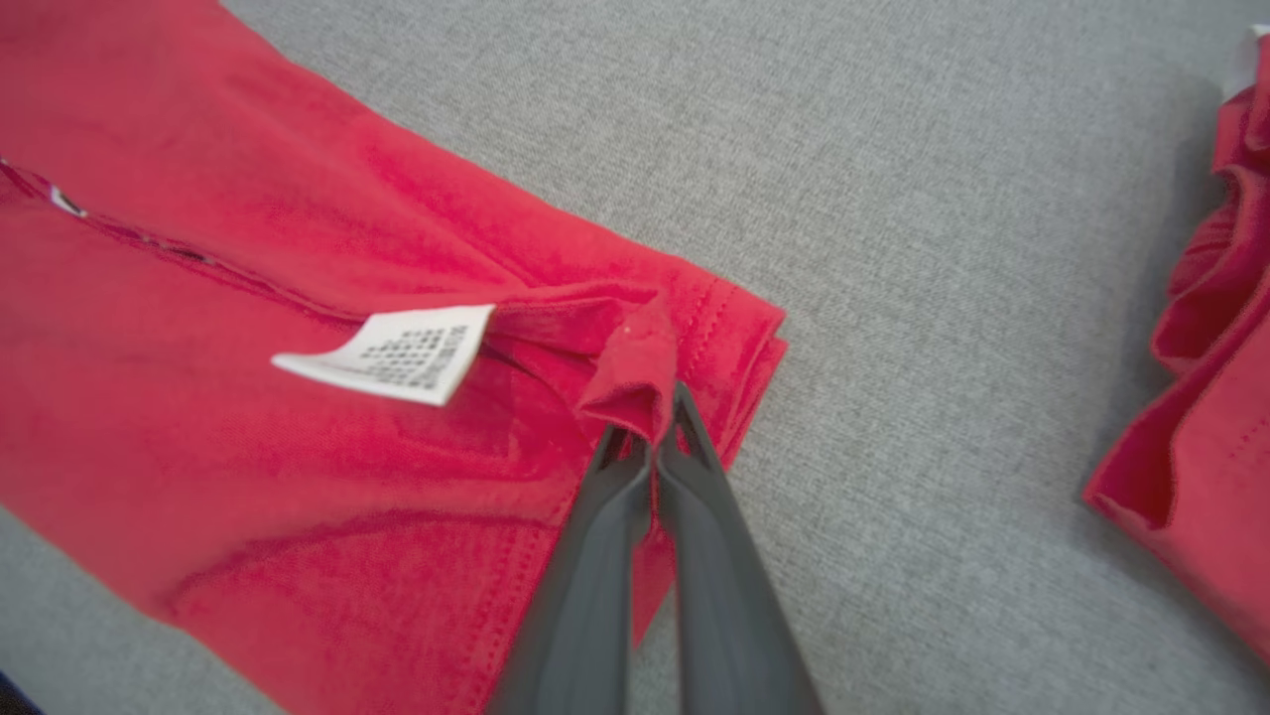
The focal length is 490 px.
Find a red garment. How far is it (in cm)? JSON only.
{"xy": [319, 519], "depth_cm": 10.2}
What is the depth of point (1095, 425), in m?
0.11
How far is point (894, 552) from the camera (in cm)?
10.6
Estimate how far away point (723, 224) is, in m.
0.13
